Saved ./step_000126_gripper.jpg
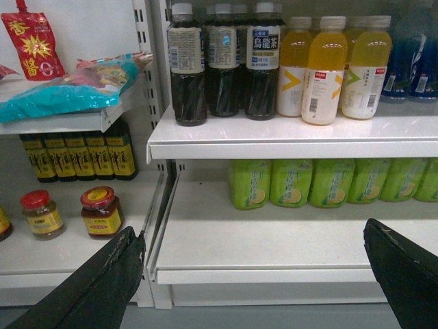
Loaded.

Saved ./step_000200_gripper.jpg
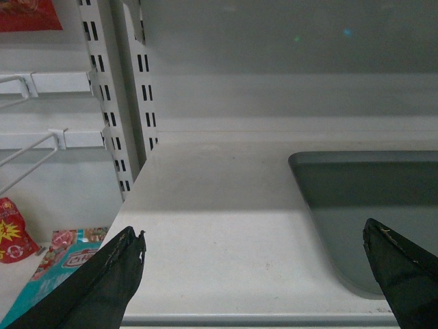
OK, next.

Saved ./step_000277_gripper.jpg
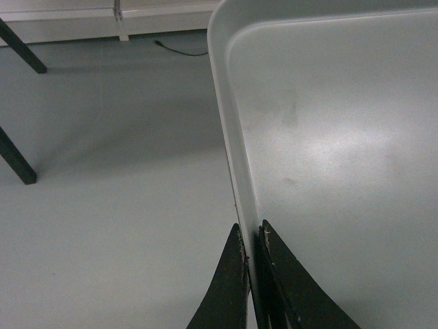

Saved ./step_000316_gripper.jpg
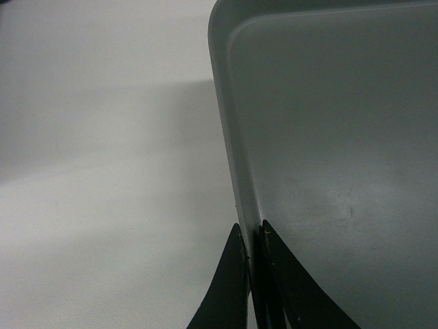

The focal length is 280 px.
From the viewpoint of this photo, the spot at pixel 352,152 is 4.6 inches away.
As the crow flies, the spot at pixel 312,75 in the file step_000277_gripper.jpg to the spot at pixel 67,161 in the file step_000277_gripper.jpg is 43.1 inches.
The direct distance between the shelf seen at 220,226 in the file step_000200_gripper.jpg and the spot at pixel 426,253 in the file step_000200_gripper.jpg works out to 9.9 inches.
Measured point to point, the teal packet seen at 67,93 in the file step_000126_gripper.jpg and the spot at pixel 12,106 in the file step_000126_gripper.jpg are 3.4 inches apart.
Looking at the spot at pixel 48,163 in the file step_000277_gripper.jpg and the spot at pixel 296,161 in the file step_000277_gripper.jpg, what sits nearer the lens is the spot at pixel 296,161 in the file step_000277_gripper.jpg.
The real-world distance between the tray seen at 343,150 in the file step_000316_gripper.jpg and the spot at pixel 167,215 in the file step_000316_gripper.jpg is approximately 4.0 inches.
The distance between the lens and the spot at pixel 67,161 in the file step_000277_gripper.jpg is 40.4 inches.
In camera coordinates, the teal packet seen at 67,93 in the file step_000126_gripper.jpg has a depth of 16.7 inches.
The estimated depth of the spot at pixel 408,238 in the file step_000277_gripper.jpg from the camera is 4.1 inches.
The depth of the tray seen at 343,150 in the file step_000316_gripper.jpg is 4.6 inches.
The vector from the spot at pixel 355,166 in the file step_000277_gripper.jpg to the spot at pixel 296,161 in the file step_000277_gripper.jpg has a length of 1.1 inches.
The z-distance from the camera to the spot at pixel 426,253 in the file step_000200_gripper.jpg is 3.1 inches.
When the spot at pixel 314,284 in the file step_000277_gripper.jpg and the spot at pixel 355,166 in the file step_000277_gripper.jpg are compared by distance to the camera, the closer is the spot at pixel 314,284 in the file step_000277_gripper.jpg.
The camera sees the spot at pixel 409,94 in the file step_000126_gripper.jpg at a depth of 26.1 inches.
